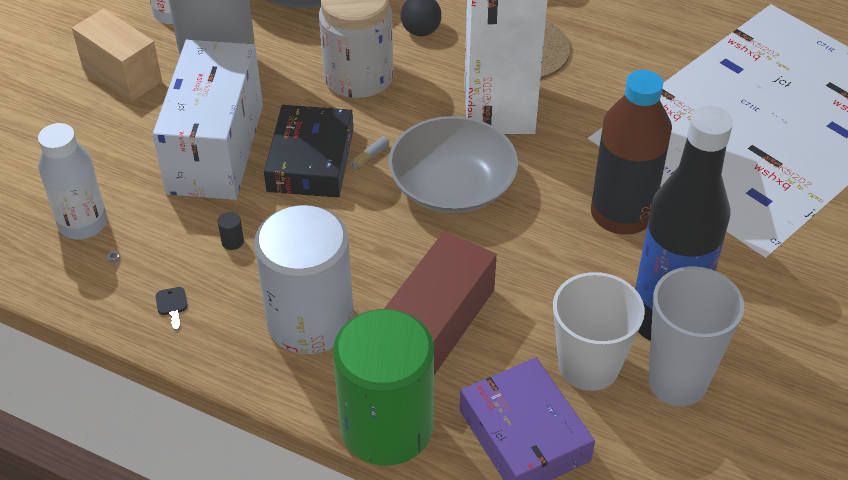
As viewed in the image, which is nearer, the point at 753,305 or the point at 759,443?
the point at 759,443

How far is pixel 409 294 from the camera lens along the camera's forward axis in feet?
3.394

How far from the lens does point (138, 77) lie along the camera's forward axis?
1248mm

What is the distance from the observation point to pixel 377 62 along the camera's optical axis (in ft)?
4.027

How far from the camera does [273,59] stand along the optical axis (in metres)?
1.300

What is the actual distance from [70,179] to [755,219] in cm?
61.0

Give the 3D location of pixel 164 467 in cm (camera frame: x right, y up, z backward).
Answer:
(-41.2, -36.1, -200.8)

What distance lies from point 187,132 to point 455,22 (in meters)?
0.355

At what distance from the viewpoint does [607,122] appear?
1073 mm

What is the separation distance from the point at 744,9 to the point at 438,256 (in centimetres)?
51.2

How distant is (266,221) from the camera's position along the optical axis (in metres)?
1.005

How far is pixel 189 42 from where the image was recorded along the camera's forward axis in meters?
1.197

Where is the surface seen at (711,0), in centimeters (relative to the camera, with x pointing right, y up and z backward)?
(31.0, 25.8, -136.3)

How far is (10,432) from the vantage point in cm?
70.8

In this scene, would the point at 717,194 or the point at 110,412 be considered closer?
the point at 717,194

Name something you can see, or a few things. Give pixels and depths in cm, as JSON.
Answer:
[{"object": "cap", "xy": [230, 230], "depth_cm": 111.0}]

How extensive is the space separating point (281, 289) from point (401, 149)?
9.61 inches

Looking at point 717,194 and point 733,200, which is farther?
point 733,200
